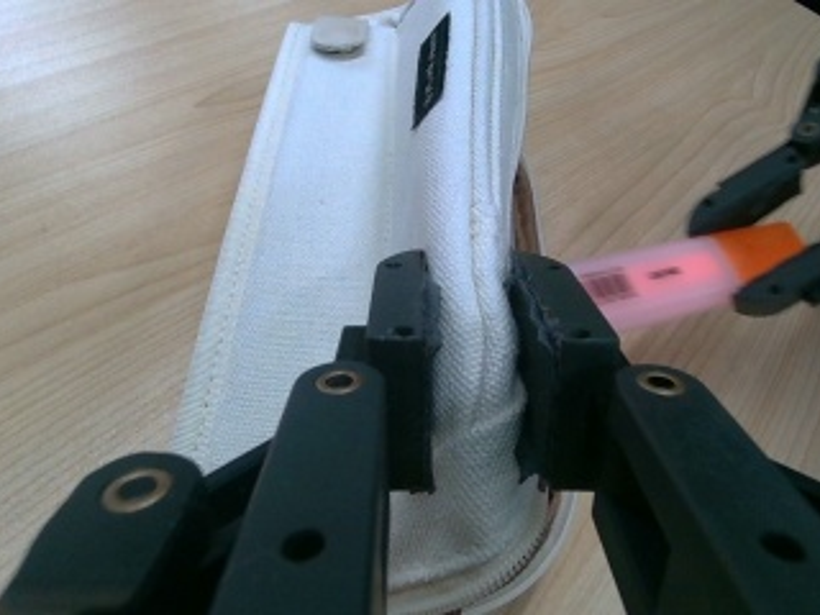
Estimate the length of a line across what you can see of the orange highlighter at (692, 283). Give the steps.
True size ≈ 2.3 cm
Edge pixels: (684, 242), (697, 310)
Apparent size = √((697 - 684)² + (310 - 242)²) = 69 px
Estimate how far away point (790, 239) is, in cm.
18.7
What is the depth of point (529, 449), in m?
0.098
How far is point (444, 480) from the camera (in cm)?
10.1
